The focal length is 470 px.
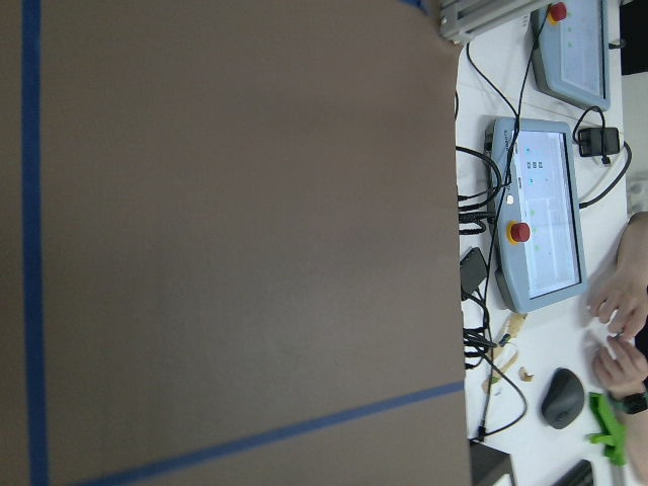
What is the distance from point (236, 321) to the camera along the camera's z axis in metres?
0.358

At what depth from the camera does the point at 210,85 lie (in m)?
0.352

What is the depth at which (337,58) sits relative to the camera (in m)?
0.423

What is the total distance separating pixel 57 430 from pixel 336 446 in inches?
8.71

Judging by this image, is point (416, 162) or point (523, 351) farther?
point (523, 351)

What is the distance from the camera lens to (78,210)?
0.298 meters

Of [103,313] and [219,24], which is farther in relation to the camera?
[219,24]

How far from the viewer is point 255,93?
1.228 feet

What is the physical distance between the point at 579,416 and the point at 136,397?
822 mm

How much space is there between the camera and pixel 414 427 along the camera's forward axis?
1.519 ft

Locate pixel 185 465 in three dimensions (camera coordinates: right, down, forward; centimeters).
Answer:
(-9.9, 15.9, 33.1)

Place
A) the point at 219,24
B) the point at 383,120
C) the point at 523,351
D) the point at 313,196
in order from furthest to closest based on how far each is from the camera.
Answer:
the point at 523,351
the point at 383,120
the point at 313,196
the point at 219,24

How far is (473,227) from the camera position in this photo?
646 millimetres

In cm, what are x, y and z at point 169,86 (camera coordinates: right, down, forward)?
(-11.1, -11.1, 33.4)

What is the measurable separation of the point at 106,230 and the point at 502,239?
0.554 metres

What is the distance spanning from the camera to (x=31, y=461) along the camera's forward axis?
0.278 m

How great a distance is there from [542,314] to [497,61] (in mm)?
422

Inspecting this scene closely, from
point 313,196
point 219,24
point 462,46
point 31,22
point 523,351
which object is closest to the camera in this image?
point 31,22

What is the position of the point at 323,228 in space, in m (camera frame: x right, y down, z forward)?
(-0.002, -0.011, 0.409)

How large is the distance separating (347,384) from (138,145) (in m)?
0.262

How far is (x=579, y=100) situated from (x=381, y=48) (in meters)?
0.562

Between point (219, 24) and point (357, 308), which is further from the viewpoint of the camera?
point (357, 308)

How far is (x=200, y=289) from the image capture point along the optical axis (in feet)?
1.125
